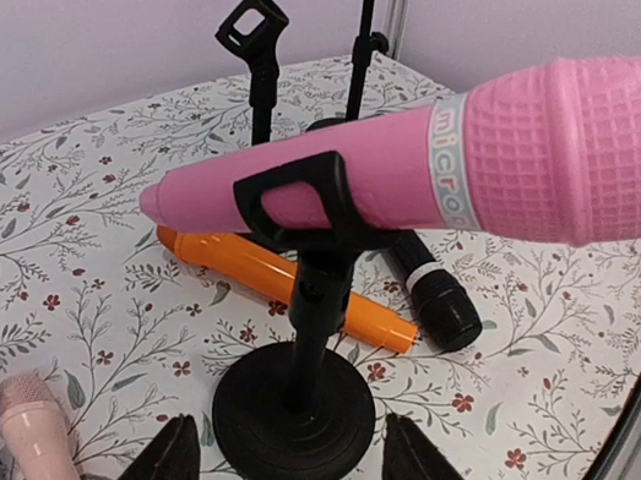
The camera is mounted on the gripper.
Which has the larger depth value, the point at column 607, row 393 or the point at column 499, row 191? Of the point at column 607, row 393 and the point at column 499, row 191, the one with the larger depth is the point at column 607, row 393.
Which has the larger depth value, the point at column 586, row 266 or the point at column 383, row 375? Of the point at column 586, row 266 and the point at column 383, row 375, the one with the larger depth is the point at column 586, row 266.
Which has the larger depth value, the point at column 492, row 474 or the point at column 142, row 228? Of the point at column 492, row 474 and the point at column 142, row 228, the one with the larger depth is the point at column 142, row 228.
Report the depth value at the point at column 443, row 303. In camera coordinates, the point at column 443, row 303 has a depth of 31.5 centimeters.
